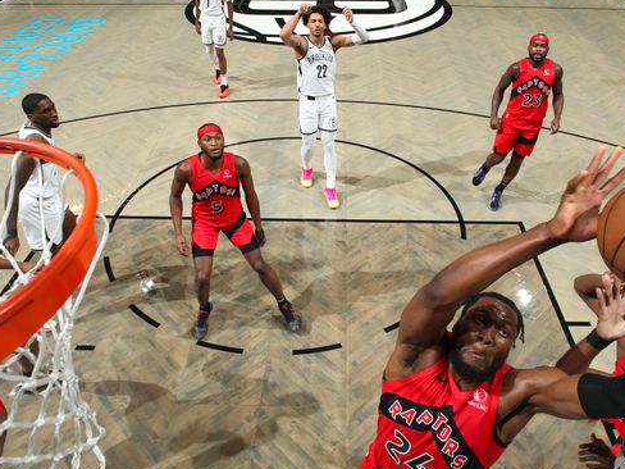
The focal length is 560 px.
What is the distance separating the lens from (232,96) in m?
7.95

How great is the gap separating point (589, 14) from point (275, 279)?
10.4 meters

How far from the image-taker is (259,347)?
164 inches

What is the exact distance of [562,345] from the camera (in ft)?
13.4

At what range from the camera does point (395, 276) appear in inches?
188

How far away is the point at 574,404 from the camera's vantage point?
1.88m

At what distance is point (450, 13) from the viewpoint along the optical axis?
36.9 ft

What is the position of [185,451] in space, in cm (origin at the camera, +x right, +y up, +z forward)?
(-78, -133, 351)

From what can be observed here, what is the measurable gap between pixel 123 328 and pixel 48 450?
1.04 m

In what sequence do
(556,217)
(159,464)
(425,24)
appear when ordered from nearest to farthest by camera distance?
(556,217)
(159,464)
(425,24)

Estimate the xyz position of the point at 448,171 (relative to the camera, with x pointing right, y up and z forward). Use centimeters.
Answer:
(153, 71, 621)

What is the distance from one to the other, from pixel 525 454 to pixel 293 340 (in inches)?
68.6

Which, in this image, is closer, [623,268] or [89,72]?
[623,268]

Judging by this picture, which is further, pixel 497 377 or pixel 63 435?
pixel 63 435

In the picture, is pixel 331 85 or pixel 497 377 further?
pixel 331 85

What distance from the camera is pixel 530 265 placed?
15.9ft

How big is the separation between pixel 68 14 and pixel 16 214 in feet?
28.6

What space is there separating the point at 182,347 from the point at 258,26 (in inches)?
314

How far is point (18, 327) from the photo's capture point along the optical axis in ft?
6.31

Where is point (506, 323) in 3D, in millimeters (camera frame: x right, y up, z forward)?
(722, -330, 2072)

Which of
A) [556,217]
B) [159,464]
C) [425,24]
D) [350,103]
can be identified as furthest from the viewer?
[425,24]

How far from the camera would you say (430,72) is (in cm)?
868

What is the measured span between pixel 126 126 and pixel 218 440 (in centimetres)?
484
